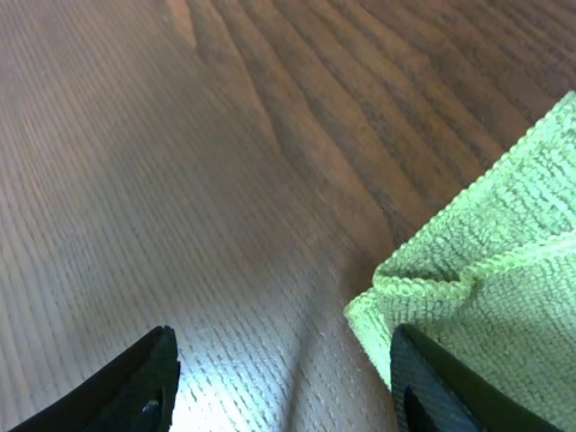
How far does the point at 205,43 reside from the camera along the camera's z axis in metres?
0.19

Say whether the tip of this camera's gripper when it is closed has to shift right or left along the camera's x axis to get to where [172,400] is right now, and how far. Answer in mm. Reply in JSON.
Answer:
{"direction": "left", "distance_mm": 26}

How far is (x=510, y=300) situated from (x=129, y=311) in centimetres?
14.6

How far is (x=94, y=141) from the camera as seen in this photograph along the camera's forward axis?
201 mm

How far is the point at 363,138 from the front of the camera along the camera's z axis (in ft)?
0.51

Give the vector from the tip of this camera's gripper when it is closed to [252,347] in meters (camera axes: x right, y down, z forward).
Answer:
(-0.011, 0.016, 0.054)

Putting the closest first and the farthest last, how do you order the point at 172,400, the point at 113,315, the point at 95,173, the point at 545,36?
the point at 172,400 < the point at 545,36 < the point at 113,315 < the point at 95,173

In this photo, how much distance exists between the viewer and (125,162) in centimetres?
19.1

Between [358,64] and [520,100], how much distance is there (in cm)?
6.3

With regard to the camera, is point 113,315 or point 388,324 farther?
point 113,315

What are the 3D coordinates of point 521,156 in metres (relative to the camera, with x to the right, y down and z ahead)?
(0.058, -0.015, 0.098)

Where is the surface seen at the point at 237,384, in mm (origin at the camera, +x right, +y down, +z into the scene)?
(-19, 64, 147)

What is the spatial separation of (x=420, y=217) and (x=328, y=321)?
0.164 ft

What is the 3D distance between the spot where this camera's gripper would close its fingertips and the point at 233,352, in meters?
0.06

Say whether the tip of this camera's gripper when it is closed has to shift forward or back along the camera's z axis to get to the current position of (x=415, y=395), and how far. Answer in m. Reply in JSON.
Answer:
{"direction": "back", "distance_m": 0.020}

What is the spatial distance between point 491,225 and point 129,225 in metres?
0.15

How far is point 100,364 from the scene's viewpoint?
16.7 centimetres

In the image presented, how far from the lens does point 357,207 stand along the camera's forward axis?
0.491 feet

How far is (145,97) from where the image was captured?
0.20 meters

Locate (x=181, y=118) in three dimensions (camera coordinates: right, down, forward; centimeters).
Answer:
(-5.1, -4.7, 18.7)

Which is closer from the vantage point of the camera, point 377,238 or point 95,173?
point 377,238

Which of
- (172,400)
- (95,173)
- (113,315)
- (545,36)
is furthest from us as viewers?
(95,173)

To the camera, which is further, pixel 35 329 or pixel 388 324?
pixel 35 329

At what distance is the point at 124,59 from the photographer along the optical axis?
0.21 m

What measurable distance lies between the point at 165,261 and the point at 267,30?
0.12 metres

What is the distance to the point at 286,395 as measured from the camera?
140mm
